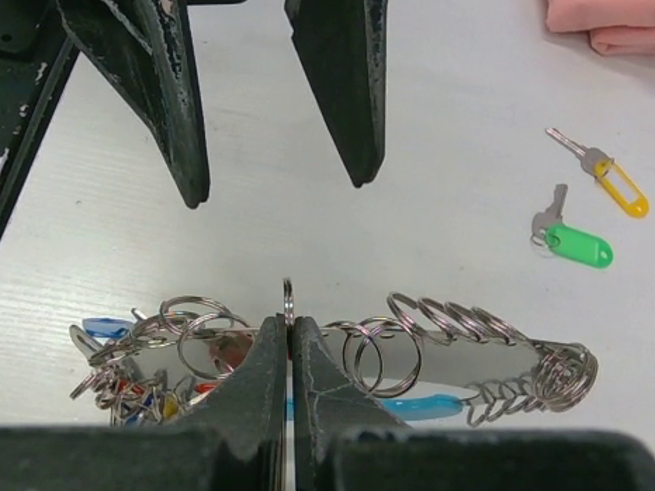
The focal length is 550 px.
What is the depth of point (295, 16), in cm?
16.6
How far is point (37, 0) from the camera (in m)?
0.360
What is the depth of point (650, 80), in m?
0.442
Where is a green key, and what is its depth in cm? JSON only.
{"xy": [575, 245], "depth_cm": 35.7}
